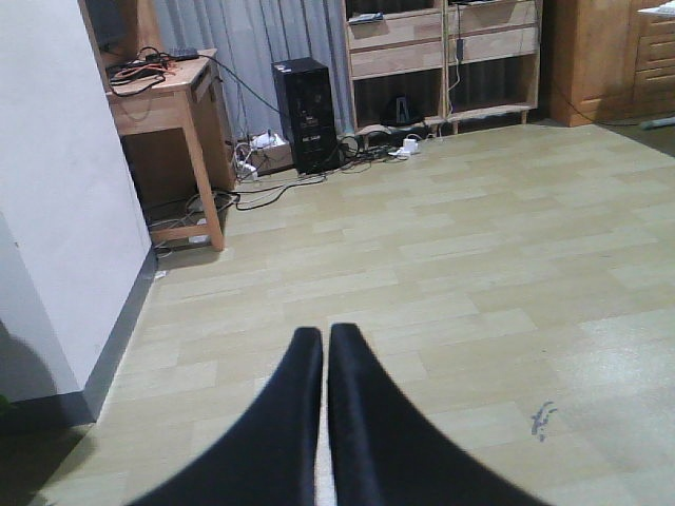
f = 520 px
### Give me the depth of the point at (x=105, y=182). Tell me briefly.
Estimated at 1.80 meters.

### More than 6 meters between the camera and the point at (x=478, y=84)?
Nope.

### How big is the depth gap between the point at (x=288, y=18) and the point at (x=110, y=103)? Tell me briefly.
Something like 1.38 meters.

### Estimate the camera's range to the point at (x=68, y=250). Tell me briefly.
1.44 meters.

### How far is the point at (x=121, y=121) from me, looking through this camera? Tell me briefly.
Estimated at 2.03 meters.

